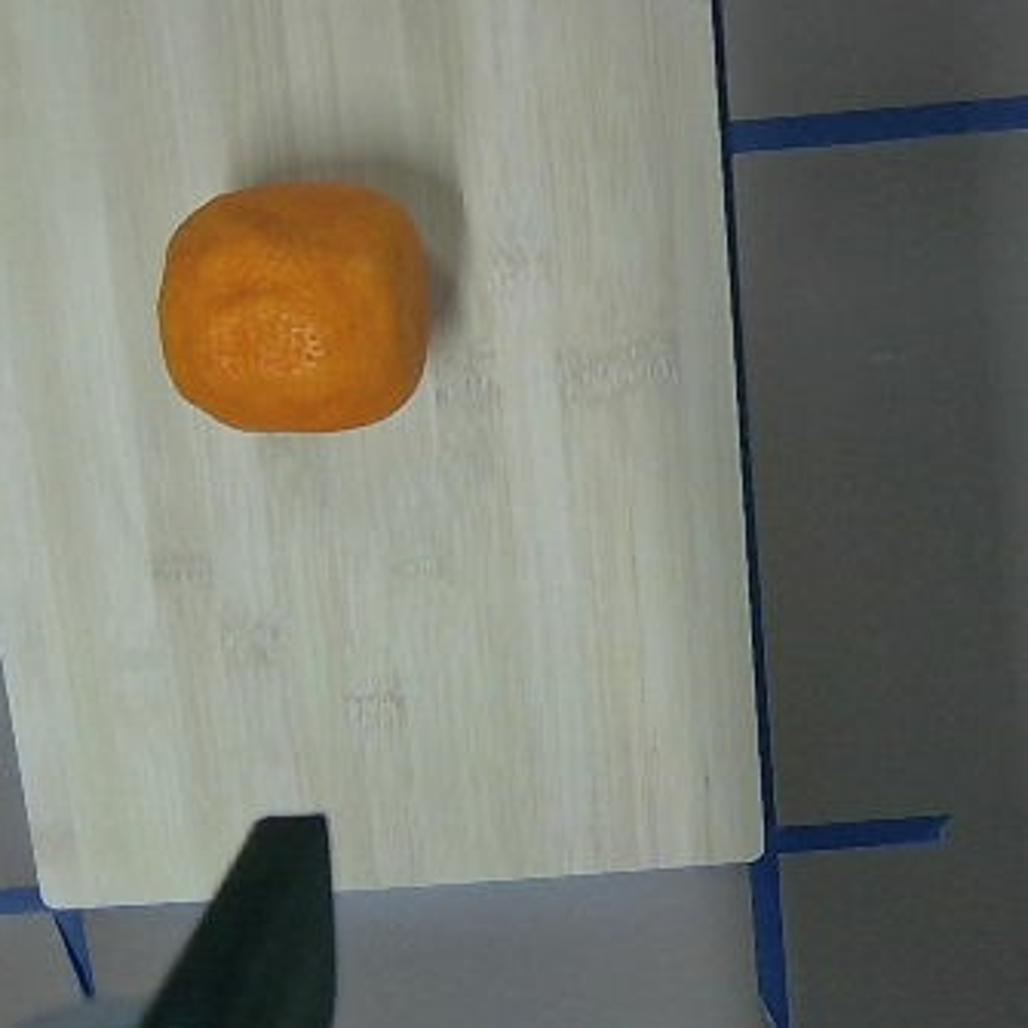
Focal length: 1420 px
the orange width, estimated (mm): 73
